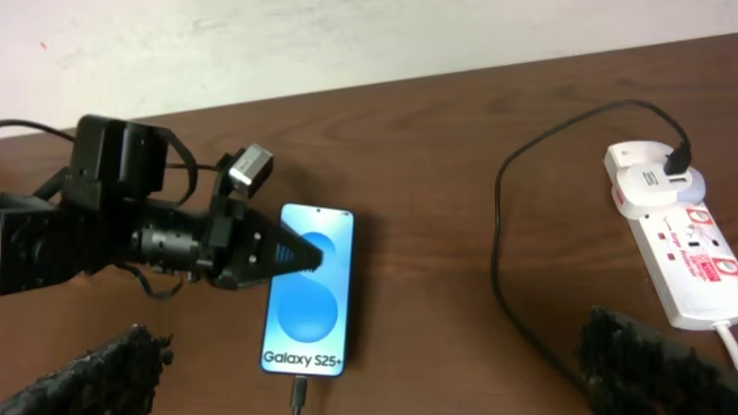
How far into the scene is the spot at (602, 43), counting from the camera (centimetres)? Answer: Estimated at 60.6 cm.
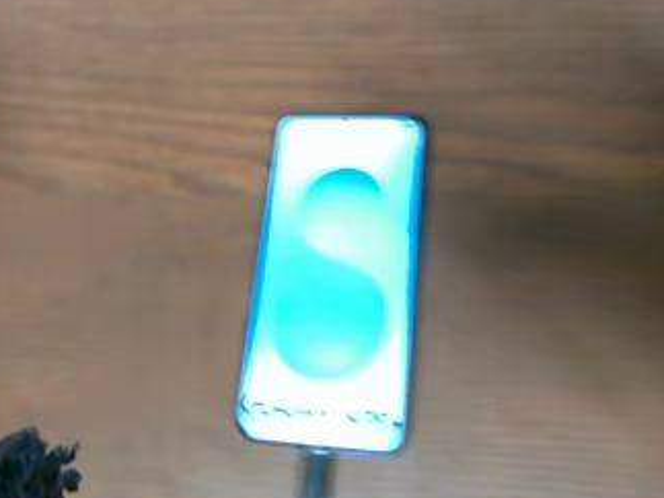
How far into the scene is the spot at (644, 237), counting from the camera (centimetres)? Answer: Estimated at 29.3 cm.
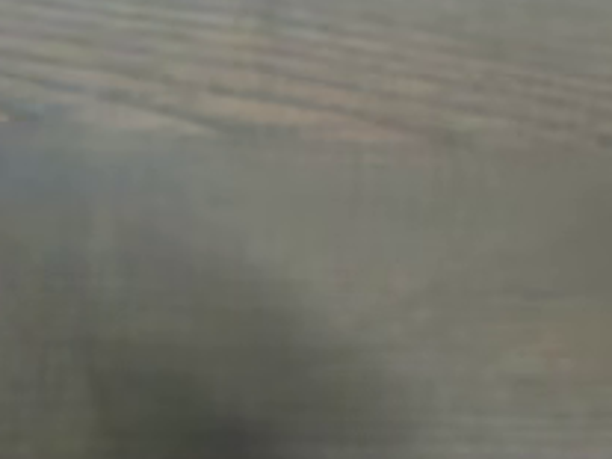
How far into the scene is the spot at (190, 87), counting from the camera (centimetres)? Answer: Estimated at 40.4 cm.
